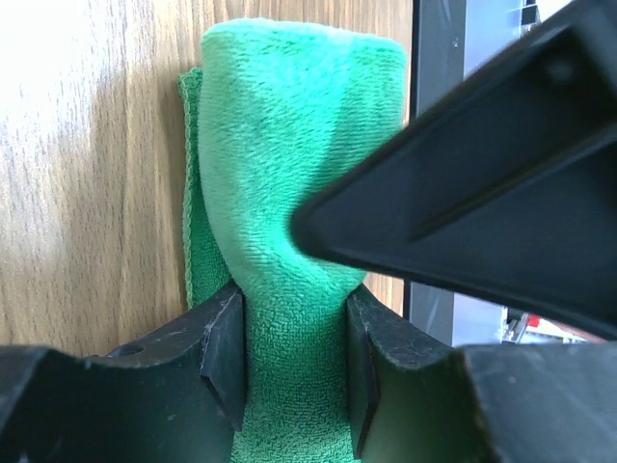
The distance from the gripper fingertips to the green cloth @ [301, 98] is what? Tell me briefly. Answer: 7.3cm away.
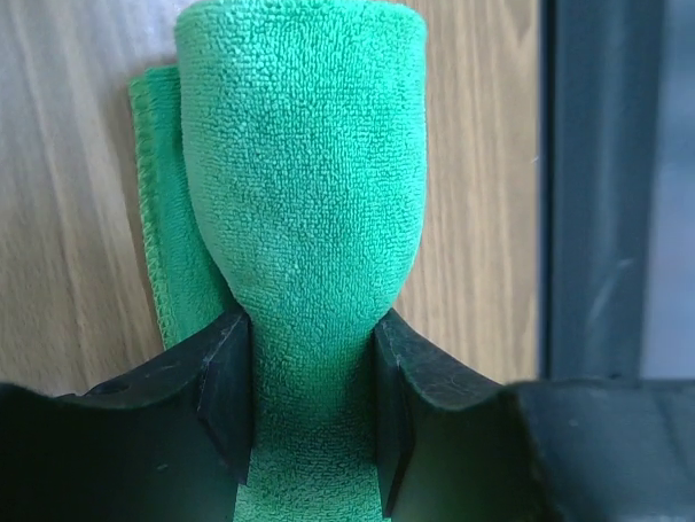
The distance from the gripper fingertips to the green cloth @ [298, 92] is what? Tell me briefly. Answer: 7.3cm away.
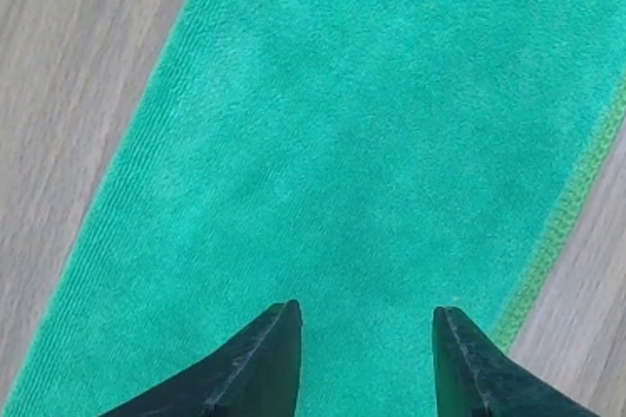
The distance from the gripper fingertips to the green towel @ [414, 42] is what? Tell me briefly. Answer: 11.5cm away.
